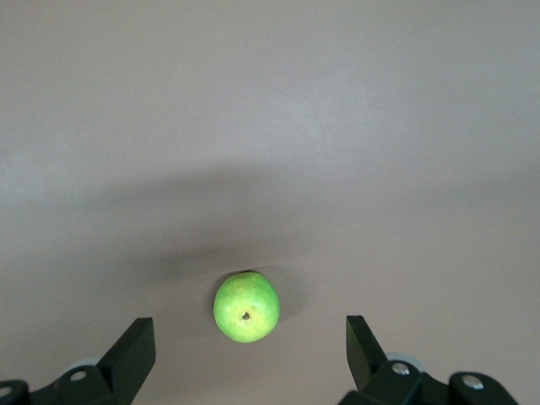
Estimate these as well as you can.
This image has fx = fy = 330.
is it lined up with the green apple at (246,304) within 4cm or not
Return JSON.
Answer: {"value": false}
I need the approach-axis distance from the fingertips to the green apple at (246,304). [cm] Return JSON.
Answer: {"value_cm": 19.7}
